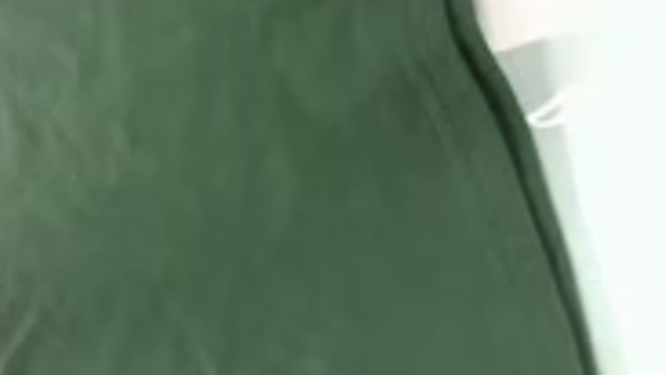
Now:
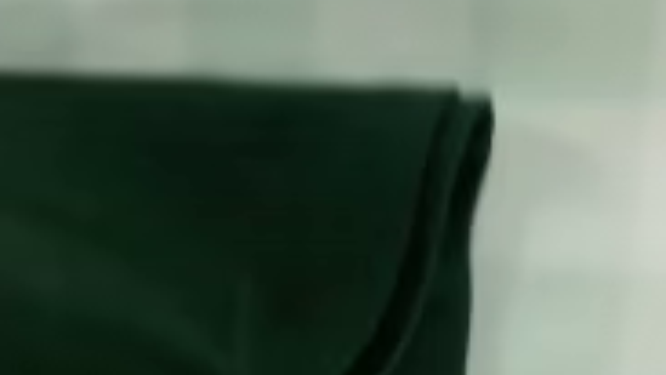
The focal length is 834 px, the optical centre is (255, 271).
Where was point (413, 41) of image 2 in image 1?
out of view
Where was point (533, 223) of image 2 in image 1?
out of view
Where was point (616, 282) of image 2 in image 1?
out of view
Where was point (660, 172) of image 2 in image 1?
out of view
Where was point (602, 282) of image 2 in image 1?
out of view
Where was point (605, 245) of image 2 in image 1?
out of view
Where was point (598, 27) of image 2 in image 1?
out of view
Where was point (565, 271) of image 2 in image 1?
out of view
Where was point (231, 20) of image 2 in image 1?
out of view
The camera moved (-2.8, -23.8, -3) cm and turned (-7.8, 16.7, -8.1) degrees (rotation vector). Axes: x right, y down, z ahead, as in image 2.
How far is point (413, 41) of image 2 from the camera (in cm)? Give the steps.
Match in image 1: out of view, so can't triangulate
Depth ≈ 20.6 cm
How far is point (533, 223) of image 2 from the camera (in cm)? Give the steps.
Match in image 1: out of view, so can't triangulate
Depth ≈ 20.2 cm
